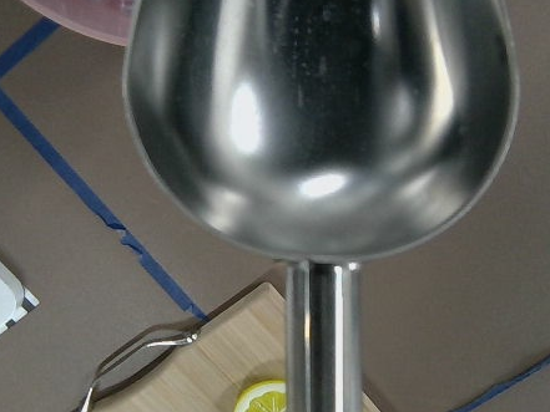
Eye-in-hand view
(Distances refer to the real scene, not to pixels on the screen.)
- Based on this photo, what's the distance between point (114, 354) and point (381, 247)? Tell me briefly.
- The 3D distance between point (114, 354) and point (381, 247) comes to 33.8 cm.
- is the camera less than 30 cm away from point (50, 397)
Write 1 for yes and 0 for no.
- 0
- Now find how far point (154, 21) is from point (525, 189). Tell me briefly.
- The distance of point (525, 189) from point (154, 21) is about 32.4 cm.
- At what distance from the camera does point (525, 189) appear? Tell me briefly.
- The distance from the camera to point (525, 189) is 38.9 cm.
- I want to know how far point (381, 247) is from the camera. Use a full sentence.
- From the viewpoint of this photo, point (381, 247) is 12.6 cm away.
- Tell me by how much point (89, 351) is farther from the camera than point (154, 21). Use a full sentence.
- The front-to-back separation from point (154, 21) back to point (89, 351) is 28.3 cm.
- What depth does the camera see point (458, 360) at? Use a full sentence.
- Seen from the camera, point (458, 360) lies at a depth of 42.7 cm.
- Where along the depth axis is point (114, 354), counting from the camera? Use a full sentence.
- As far as I can tell, point (114, 354) is 41.7 cm from the camera.
